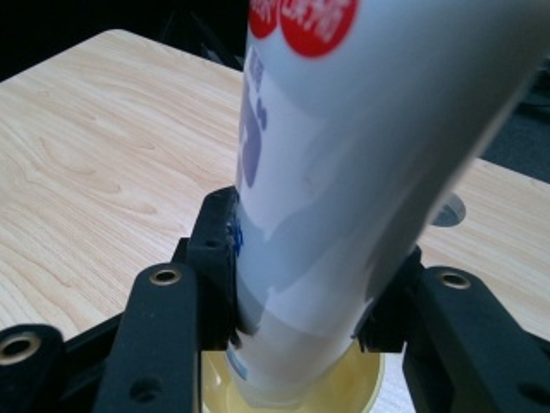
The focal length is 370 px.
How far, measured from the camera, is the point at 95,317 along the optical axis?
27.3 centimetres

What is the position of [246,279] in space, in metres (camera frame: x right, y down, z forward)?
(-0.006, 0.015, 0.075)

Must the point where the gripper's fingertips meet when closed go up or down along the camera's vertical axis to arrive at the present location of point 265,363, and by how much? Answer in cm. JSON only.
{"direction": "down", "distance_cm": 3.0}

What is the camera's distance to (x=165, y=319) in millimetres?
60

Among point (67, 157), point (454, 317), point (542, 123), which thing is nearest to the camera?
point (454, 317)

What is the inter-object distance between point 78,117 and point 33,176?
0.100 metres

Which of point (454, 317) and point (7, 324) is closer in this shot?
point (454, 317)

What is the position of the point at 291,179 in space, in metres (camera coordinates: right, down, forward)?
(0.002, -0.004, 0.054)

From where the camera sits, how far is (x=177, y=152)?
0.394 meters

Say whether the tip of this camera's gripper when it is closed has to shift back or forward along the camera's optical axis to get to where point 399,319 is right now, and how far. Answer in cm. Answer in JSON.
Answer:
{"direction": "back", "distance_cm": 3.1}

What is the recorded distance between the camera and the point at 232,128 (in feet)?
1.379

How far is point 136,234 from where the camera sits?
323mm

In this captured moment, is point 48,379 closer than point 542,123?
Yes

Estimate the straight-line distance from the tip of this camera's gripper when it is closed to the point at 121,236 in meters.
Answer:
0.251

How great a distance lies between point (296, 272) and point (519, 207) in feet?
1.164

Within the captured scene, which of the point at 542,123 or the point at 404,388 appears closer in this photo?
the point at 404,388

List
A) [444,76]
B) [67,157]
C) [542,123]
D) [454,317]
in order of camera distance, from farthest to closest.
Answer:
[542,123], [67,157], [454,317], [444,76]

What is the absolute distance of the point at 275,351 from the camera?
82 mm

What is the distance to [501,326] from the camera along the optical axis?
0.204 ft

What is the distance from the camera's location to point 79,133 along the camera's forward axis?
0.415 m

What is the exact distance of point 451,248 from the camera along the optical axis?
315 mm

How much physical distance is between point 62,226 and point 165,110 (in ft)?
0.607

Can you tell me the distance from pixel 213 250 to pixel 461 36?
0.188 feet

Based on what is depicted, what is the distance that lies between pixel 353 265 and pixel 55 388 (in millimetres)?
50

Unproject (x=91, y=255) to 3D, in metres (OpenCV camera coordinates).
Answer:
(-0.155, 0.042, 0.309)

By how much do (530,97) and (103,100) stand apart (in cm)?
177.4

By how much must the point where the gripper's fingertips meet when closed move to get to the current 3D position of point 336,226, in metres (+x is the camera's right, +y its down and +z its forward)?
(0.006, -0.004, -0.057)
